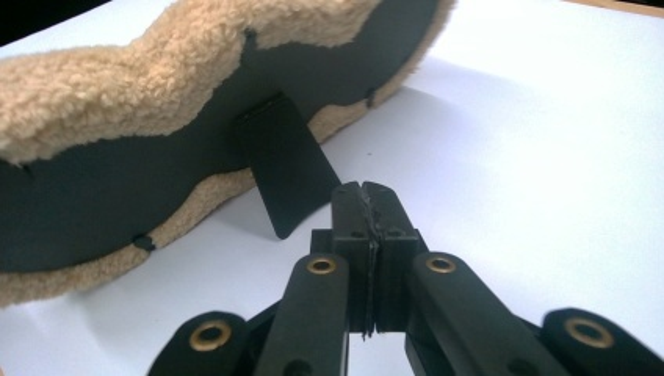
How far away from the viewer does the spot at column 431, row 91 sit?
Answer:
27.5 centimetres
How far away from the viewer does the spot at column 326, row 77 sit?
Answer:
19.3 centimetres
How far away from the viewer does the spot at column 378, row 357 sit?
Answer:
15.8 centimetres
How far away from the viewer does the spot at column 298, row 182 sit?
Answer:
19.4 centimetres
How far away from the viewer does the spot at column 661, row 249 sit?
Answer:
18.0 centimetres
